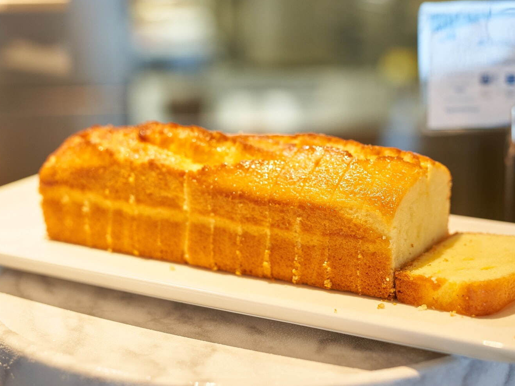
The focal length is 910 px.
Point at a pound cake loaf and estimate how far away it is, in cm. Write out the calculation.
Pixel: (246, 204)
Edges: (39, 183), (445, 221)
Size in pixels = √((445 − 39)² + (221 − 183)²) = 408 px
Actual size ≈ 23.1 cm
Depth = focal length × actual size / size in pixels = 910 × 23.1 / 408 = 51.5 cm
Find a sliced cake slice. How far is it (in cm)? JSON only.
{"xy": [471, 273], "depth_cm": 47.1}
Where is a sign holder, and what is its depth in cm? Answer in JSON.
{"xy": [510, 162], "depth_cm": 61.6}
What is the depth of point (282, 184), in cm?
50.6
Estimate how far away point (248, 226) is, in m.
0.516
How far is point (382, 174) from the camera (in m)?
0.491
